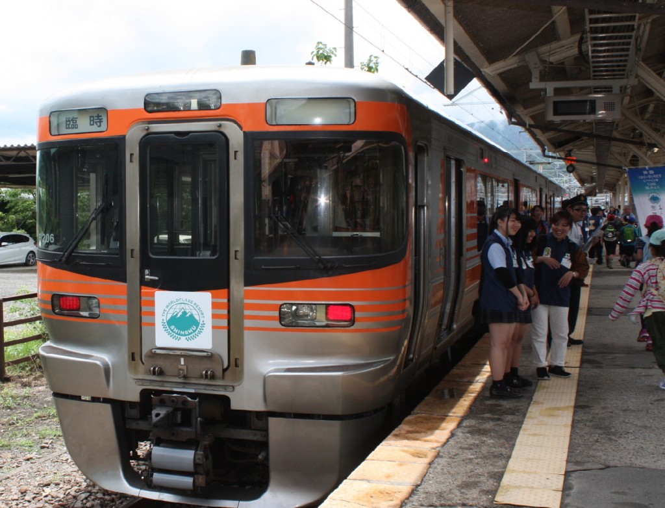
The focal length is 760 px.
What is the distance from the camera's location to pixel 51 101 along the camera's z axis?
17.2 ft

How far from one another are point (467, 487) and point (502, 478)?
244 millimetres

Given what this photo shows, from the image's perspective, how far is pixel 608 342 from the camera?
29.0 ft

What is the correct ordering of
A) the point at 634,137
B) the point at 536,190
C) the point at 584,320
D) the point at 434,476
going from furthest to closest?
the point at 634,137 > the point at 536,190 > the point at 584,320 > the point at 434,476

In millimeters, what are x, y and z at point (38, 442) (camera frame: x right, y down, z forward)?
(-2623, 1684, 6812)

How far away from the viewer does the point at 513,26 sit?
1213 cm

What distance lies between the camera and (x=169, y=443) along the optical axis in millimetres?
4863

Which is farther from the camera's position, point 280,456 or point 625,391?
point 625,391

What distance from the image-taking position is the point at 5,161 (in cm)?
2405

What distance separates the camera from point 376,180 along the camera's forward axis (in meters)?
4.82

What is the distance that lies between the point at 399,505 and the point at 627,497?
3.89 feet

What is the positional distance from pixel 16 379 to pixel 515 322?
584 centimetres

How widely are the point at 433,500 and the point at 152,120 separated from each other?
2.89 meters

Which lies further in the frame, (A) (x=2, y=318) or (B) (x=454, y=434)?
(A) (x=2, y=318)

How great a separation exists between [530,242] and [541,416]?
1.52 metres

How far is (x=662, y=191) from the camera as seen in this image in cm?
1237

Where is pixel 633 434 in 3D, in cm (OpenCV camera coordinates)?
(201, 121, 511)

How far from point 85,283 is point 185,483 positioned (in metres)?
1.48

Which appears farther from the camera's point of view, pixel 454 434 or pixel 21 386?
pixel 21 386

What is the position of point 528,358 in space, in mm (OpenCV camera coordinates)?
(2025, 1085, 7895)

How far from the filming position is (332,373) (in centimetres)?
463

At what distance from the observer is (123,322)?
16.3 feet

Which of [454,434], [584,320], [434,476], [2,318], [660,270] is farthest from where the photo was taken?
[584,320]
